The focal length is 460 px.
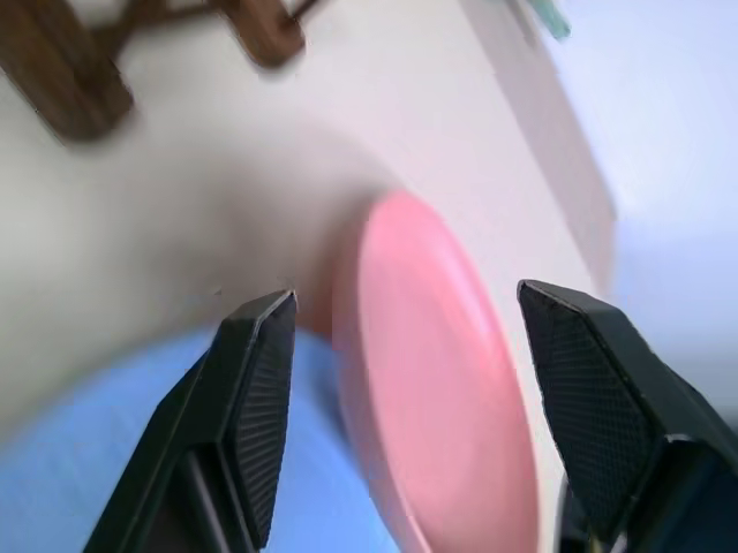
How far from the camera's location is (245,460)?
64 mm

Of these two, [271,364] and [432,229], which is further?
[432,229]

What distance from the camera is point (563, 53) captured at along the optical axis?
59.7 centimetres

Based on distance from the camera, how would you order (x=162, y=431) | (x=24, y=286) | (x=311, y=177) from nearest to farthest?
(x=162, y=431) < (x=24, y=286) < (x=311, y=177)

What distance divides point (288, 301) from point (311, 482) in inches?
4.20

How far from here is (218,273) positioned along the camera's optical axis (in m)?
0.178

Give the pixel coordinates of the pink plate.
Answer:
(444, 404)

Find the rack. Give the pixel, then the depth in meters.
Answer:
(69, 62), 0.141 meters

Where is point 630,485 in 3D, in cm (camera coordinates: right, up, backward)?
(3.8, -3.0, -6.4)

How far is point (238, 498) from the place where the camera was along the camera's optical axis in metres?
0.063

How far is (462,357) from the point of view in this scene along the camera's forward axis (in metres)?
0.282

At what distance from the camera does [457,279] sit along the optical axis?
0.285 m

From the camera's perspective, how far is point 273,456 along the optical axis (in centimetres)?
7.7

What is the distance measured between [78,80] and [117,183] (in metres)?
0.034

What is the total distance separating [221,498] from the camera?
62mm

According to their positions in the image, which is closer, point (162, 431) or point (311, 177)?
point (162, 431)

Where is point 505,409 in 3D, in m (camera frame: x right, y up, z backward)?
(0.090, -0.084, -0.286)

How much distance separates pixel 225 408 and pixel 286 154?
177 mm
